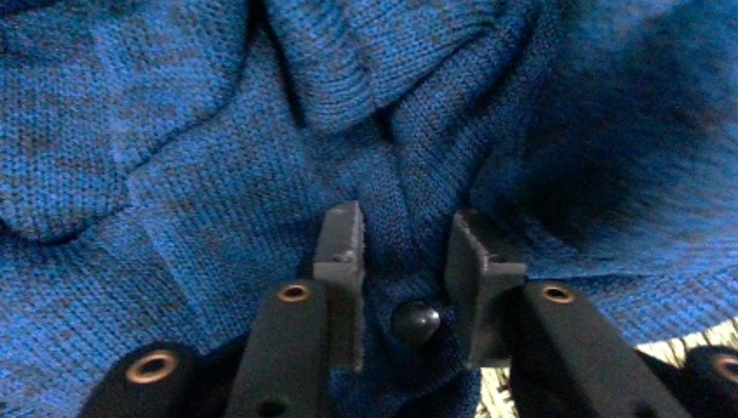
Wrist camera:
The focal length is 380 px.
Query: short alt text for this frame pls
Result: Gripper over crumpled blue knitwear
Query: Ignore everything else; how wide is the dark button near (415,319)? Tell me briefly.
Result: Looks like 1.3 cm.
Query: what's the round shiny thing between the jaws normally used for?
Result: It looks like a button, which is normally used to fasten clothing.
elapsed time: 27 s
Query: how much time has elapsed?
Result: 27 seconds have elapsed.
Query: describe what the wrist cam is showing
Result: A dark two-jaw gripper is positioned over a crumpled blue knit garment, with a dark round button between the jaws and a bit of pale, rough-textured surface at the lower right.
